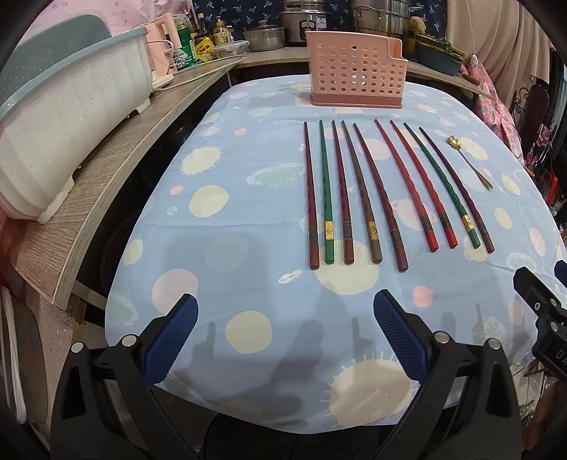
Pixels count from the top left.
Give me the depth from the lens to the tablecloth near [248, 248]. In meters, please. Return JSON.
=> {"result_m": 0.192}
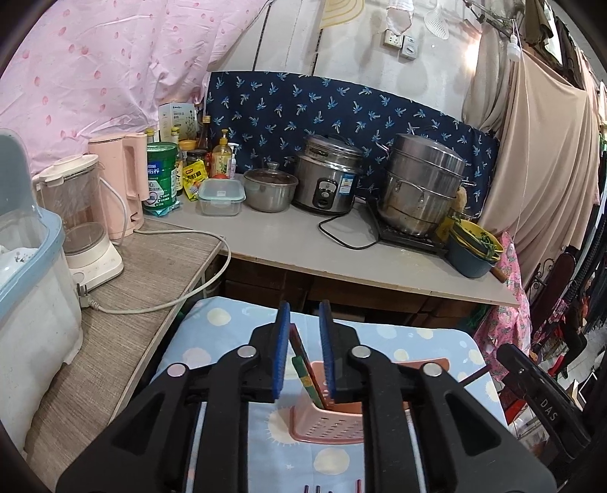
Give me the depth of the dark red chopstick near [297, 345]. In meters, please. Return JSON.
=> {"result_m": 0.151}
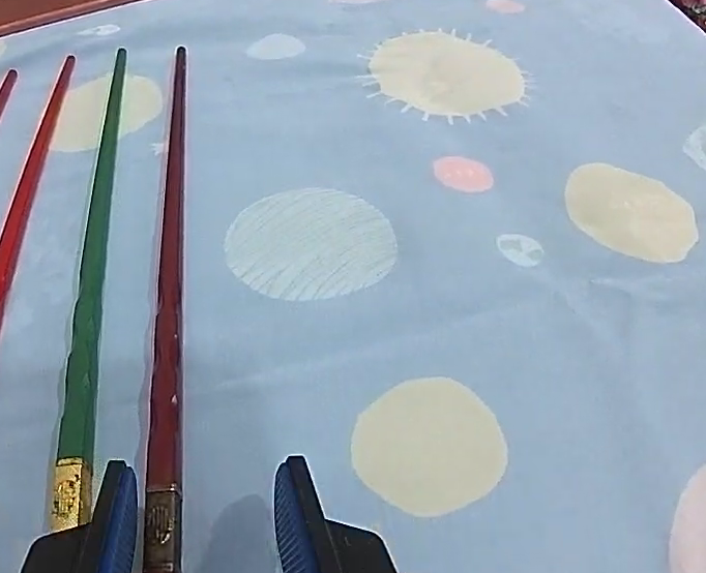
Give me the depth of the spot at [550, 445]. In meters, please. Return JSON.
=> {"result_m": 0.140}
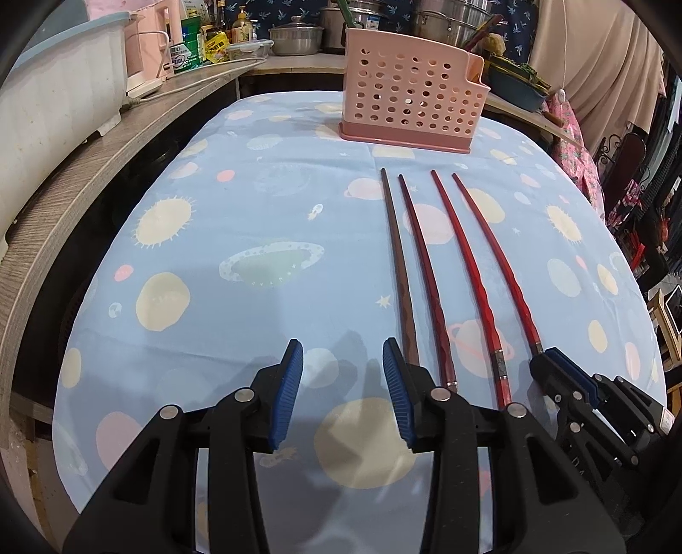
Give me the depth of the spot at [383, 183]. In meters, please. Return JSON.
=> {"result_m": 0.238}
